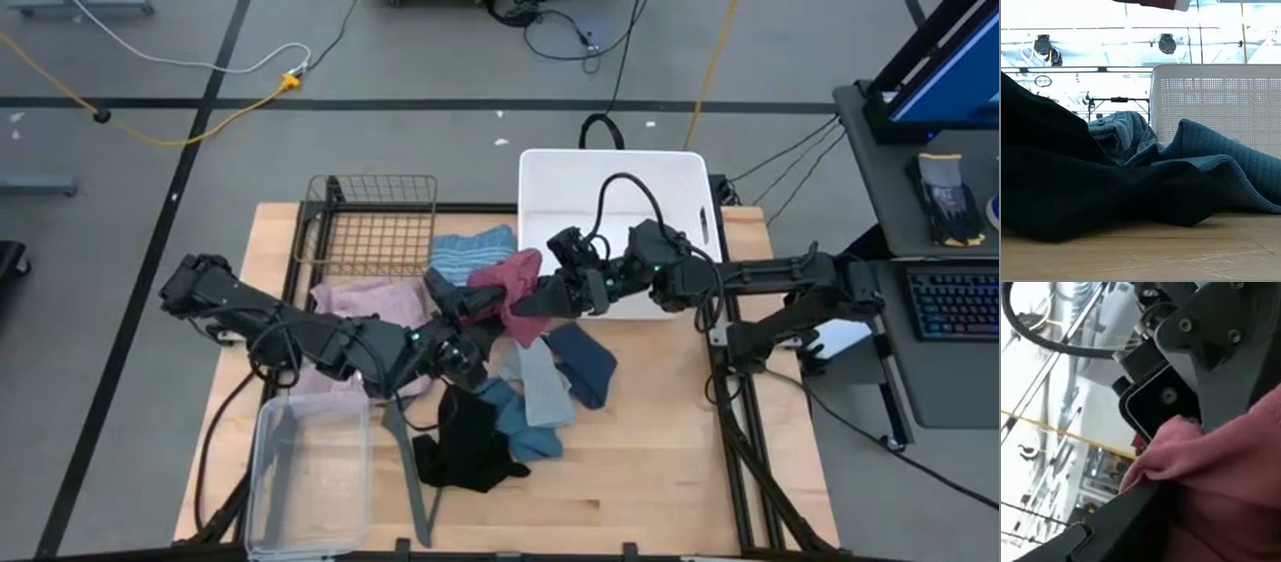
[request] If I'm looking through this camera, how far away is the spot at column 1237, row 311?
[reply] 5.0 in
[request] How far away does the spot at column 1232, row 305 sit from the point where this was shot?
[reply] 5.0 in
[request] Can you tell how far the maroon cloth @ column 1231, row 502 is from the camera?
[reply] 3.3 in
